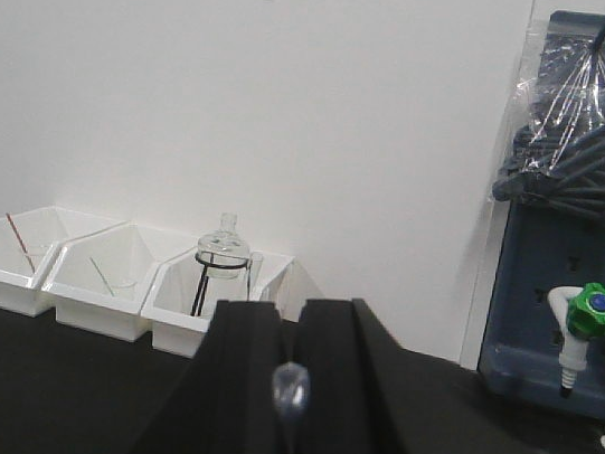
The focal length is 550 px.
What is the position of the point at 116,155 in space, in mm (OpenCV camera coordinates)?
(-341, -131, 1007)

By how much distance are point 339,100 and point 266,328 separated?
83.1cm

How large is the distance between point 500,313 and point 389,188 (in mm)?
256

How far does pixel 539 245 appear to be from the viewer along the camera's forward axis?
2.760 feet

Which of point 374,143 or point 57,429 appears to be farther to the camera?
point 374,143

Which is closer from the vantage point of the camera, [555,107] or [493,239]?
[555,107]

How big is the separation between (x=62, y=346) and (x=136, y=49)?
0.52 metres

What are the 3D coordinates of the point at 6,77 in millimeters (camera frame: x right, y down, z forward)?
(-560, -283, 1026)

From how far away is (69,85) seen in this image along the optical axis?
1.00 meters

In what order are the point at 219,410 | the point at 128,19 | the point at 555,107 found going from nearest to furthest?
the point at 219,410
the point at 555,107
the point at 128,19

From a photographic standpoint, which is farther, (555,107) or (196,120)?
(196,120)

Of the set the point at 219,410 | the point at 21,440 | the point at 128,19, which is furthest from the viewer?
the point at 128,19

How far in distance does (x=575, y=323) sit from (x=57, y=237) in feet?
2.86

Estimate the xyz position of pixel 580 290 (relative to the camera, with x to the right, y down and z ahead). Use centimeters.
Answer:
(30.6, 6.9, 62.6)

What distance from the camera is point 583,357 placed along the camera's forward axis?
1.932 feet

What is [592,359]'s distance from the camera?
2.746 ft

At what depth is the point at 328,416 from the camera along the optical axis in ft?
0.28

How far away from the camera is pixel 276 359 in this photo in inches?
3.76

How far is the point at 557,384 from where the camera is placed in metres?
0.79

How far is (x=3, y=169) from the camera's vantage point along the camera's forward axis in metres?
1.06

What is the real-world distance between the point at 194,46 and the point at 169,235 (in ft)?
1.12

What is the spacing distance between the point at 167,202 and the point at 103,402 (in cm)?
42.2

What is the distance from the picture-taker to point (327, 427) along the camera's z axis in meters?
0.08
